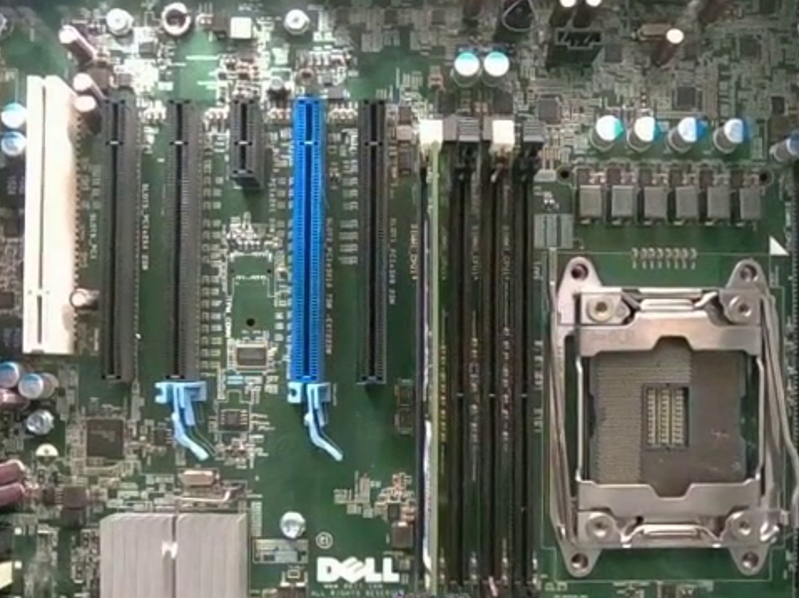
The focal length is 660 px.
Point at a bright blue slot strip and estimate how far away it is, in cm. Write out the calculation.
Position in the image: (308, 236)
Edges: (300, 97), (315, 444)
Span in pixels = sqrt((315 - 300)**2 + (444 - 97)**2) = 347 px
Real span ~ 11.1 cm
Depth = focal length * real span / span in pixels = 660 * 11.1 / 347 = 21.1 cm
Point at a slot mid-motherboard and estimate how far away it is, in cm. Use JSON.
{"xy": [373, 495], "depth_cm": 21.7}
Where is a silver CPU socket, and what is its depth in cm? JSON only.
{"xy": [671, 413], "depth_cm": 21.6}
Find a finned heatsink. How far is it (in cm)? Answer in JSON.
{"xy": [174, 580], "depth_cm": 20.7}
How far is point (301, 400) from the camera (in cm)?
20.5
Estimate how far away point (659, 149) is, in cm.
21.9
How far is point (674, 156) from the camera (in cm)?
21.9
